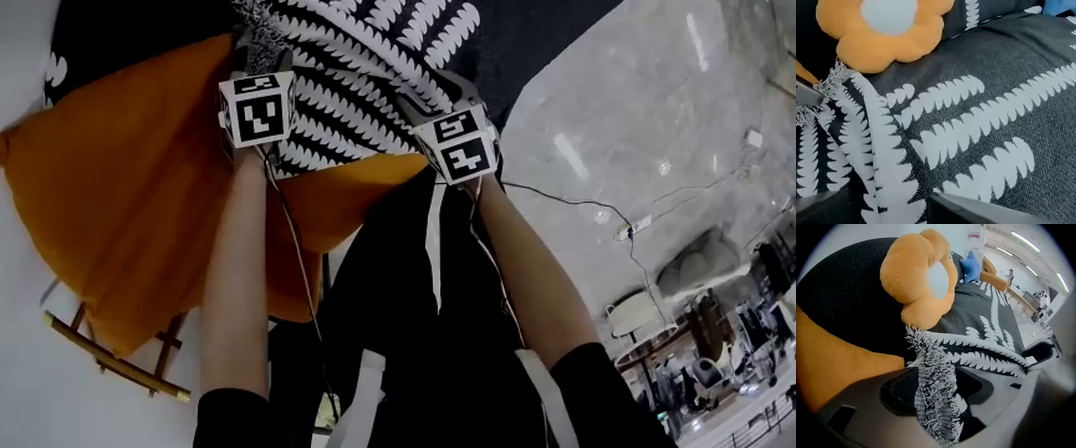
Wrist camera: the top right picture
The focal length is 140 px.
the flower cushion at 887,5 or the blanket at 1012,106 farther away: The flower cushion
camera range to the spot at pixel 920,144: 159 mm
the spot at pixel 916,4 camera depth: 282 mm
